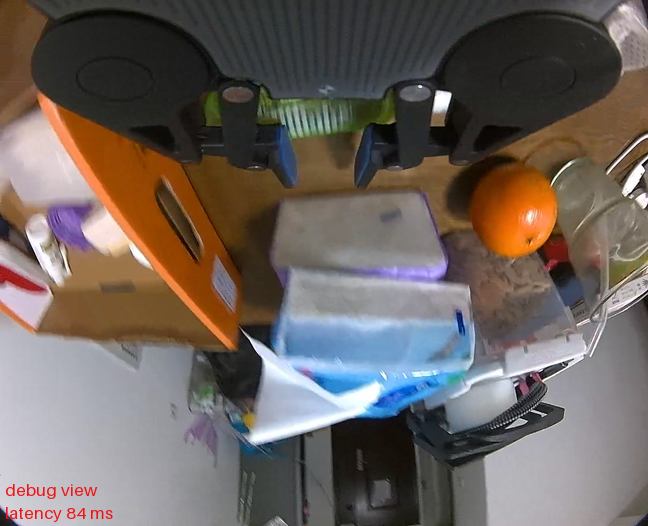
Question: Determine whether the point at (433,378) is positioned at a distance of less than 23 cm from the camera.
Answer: Yep

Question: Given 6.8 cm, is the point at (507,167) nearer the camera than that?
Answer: Nope

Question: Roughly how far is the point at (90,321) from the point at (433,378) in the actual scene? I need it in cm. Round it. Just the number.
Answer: 34

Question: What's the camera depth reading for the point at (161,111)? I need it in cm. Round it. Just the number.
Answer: 6

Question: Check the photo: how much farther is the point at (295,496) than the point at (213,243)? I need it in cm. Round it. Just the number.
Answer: 175

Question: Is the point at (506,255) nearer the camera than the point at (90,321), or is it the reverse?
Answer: point at (506,255)

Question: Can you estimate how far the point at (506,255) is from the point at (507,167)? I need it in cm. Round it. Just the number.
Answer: 6

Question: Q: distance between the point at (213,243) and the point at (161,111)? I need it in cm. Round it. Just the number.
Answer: 16

